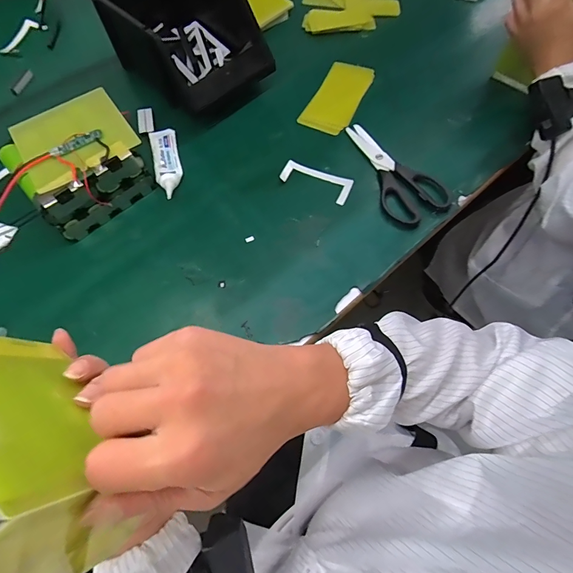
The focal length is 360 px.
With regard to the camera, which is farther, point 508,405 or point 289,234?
point 289,234

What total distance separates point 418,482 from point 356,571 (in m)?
0.084

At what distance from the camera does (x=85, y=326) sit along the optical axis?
0.427 m

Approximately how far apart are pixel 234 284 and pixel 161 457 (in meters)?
0.294

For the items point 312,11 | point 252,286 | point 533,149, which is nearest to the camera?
point 252,286

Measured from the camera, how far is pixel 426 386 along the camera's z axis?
0.273 metres

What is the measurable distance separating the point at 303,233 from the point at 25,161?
0.356 meters

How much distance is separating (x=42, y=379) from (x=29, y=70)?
2.119 ft

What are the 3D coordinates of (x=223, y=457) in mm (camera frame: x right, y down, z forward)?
(-30, 82, 173)

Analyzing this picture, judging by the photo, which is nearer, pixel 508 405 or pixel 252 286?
pixel 508 405

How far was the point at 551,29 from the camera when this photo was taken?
1.427ft

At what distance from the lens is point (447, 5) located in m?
0.615

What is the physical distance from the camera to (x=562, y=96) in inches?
16.74

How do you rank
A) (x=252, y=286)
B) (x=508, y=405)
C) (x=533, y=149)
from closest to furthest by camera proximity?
1. (x=508, y=405)
2. (x=252, y=286)
3. (x=533, y=149)

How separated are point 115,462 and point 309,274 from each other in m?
0.317

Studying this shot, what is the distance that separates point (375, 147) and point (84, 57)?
530mm

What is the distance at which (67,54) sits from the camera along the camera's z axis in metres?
0.640

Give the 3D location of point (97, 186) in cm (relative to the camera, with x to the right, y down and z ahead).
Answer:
(-23.3, -12.3, 44.9)

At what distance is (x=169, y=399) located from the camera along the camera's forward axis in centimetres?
17.1

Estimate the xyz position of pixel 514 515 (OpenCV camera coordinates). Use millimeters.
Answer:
(149, 150, 238)

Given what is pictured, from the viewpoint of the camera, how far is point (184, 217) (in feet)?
1.579

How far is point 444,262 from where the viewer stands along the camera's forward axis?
76.5cm

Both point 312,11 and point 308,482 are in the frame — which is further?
point 312,11
